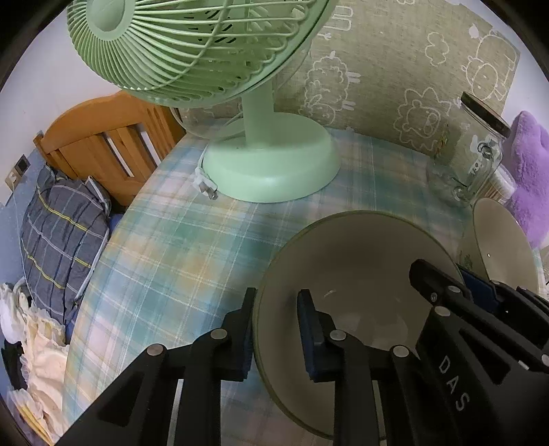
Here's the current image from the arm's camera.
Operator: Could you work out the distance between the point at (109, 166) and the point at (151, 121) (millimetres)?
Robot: 342 millimetres
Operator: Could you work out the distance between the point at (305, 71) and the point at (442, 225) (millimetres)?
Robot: 272 millimetres
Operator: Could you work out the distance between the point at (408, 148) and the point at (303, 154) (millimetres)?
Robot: 190 millimetres
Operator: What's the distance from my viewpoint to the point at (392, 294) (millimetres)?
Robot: 130 millimetres
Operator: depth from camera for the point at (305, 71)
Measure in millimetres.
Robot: 226 millimetres
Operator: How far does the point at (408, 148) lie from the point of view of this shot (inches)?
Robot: 10.4 inches
